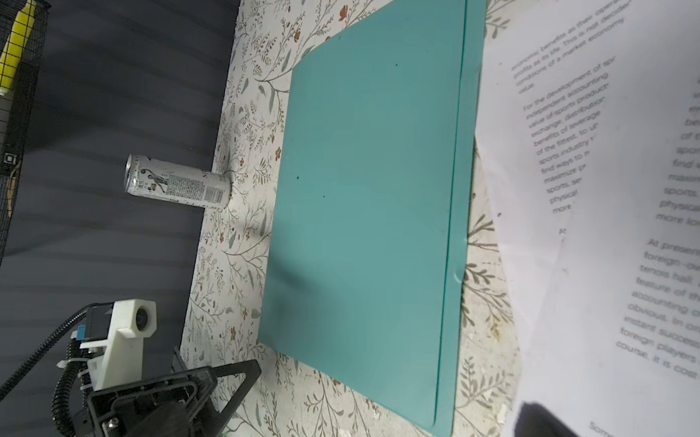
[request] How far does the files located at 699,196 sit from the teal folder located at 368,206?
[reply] ~20.3 cm
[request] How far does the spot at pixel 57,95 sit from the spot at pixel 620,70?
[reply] ~74.3 cm
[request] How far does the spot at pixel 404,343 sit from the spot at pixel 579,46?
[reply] ~19.9 cm
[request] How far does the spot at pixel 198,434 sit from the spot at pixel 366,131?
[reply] ~32.1 cm
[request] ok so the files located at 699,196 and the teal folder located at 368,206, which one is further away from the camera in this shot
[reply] The teal folder.
